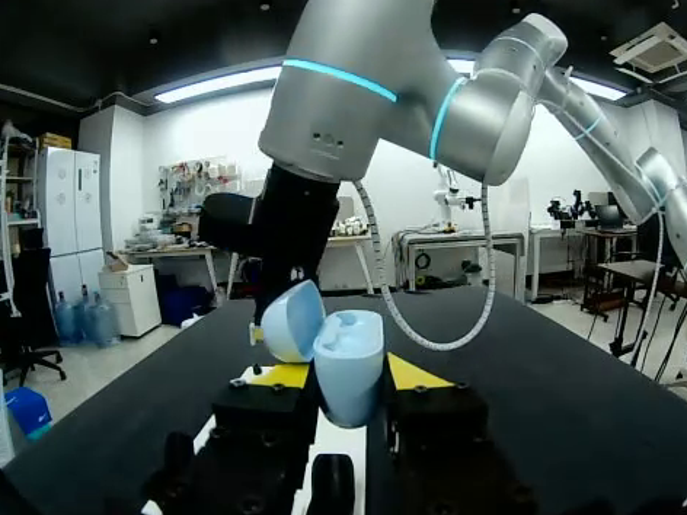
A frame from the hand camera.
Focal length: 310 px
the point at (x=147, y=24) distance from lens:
2.1 metres
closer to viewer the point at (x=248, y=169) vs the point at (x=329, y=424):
the point at (x=329, y=424)
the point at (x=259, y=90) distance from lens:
3.1 metres
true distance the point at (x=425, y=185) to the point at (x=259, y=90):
2.2 metres
